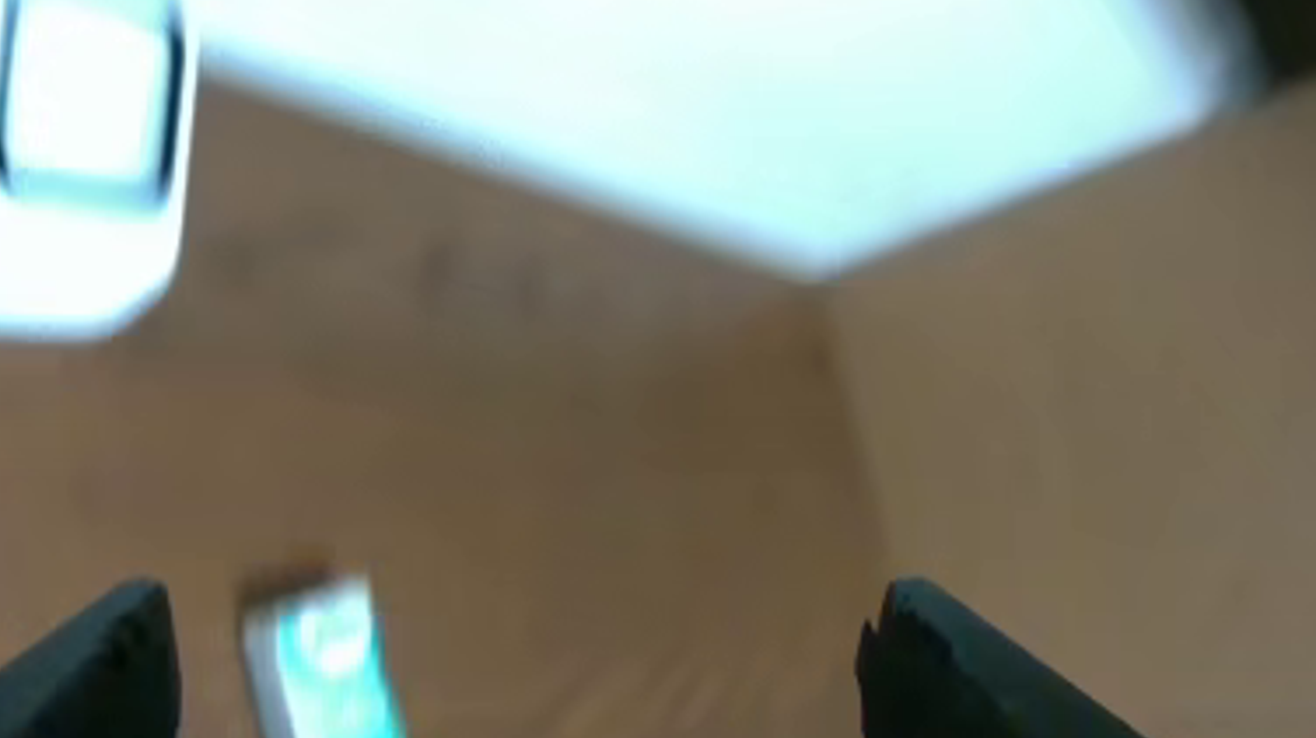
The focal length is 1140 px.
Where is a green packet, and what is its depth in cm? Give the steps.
Location: (330, 715)
Opposite edges: (261, 715), (387, 684)
Span in the image = √((387 − 261)² + (715 − 684)²) = 130 px
Real span ≈ 5.2 cm
Depth = focal length × real span / span in the image = 1140 × 5.2 / 130 = 45.6 cm
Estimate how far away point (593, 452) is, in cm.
70.7
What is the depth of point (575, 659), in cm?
62.8
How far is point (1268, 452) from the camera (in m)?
0.79
